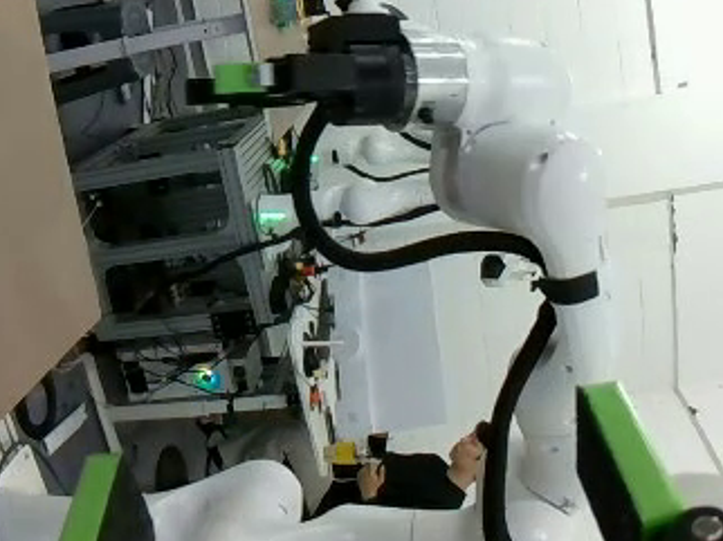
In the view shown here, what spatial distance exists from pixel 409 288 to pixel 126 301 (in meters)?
1.14

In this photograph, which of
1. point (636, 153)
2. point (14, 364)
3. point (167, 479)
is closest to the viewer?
point (14, 364)

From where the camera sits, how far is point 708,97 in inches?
159.37

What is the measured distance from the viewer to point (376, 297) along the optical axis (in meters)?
2.69

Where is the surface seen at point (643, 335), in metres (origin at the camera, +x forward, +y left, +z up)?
(4.549, -1.635, -0.395)

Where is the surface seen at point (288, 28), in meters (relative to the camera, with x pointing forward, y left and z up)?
(2.620, 0.241, 0.803)

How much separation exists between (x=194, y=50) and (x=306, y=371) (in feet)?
8.12

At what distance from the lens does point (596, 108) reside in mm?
4151

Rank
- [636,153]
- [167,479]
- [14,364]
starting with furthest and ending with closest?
[636,153] → [167,479] → [14,364]

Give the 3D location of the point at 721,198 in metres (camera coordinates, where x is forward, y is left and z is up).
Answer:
(4.223, -2.004, 0.370)

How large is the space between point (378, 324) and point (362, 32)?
2050 millimetres

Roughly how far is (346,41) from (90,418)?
8.074 ft

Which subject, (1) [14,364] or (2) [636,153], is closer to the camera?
(1) [14,364]

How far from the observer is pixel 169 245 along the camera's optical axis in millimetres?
2606

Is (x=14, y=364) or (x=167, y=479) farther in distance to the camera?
(x=167, y=479)

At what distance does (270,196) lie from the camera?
2.74 metres

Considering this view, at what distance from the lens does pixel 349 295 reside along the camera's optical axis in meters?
2.79

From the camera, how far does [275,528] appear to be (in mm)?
887

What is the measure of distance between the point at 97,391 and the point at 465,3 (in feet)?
8.74

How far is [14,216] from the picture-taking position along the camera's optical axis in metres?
0.89

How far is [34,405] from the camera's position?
2.42 metres

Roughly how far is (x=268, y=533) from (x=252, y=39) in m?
1.73
